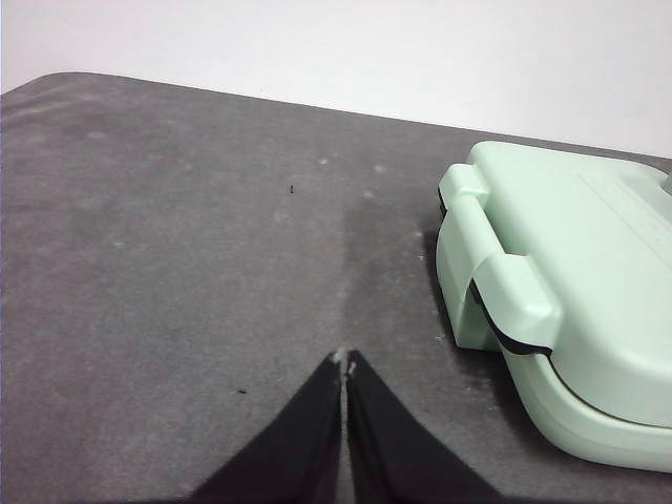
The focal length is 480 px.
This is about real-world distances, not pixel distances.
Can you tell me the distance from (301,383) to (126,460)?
9.2cm

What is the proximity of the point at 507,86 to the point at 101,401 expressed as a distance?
0.645 metres

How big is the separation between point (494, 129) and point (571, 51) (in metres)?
0.139

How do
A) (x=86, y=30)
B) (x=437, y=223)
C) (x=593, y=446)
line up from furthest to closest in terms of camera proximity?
(x=86, y=30) → (x=437, y=223) → (x=593, y=446)

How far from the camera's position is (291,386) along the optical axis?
26.3cm

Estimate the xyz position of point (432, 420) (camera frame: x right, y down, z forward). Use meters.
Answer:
(0.047, 0.091, 0.258)

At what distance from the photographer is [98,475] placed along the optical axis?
0.208 metres

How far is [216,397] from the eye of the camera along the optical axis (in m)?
0.250

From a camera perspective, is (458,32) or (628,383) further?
(458,32)

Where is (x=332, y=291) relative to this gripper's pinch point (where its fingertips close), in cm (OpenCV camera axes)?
(-0.9, -0.2, 21.6)

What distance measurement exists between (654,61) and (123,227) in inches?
27.98

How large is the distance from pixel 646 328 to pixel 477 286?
0.083 m

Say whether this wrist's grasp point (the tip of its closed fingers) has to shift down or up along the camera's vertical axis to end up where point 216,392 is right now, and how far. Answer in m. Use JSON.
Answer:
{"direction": "down", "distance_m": 0.044}

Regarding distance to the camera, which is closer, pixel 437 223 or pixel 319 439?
pixel 319 439

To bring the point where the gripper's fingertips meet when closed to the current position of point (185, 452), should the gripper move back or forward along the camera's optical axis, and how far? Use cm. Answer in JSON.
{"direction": "forward", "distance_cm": 10.0}

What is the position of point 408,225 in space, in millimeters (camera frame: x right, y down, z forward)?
(60, -25, 436)

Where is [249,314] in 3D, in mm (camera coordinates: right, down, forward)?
(-61, 40, 306)

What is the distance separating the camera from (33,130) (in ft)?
1.588

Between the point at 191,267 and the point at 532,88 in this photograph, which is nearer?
the point at 191,267

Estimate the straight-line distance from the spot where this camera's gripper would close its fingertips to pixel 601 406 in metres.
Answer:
0.135

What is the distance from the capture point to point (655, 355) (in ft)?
0.626

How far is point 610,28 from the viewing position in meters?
0.636

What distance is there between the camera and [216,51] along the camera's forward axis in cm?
64.9

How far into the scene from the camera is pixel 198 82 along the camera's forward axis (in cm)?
67.1

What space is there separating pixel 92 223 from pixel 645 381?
0.362 meters

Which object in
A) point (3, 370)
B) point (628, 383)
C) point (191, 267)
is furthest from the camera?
point (191, 267)

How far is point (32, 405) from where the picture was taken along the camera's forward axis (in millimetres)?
230
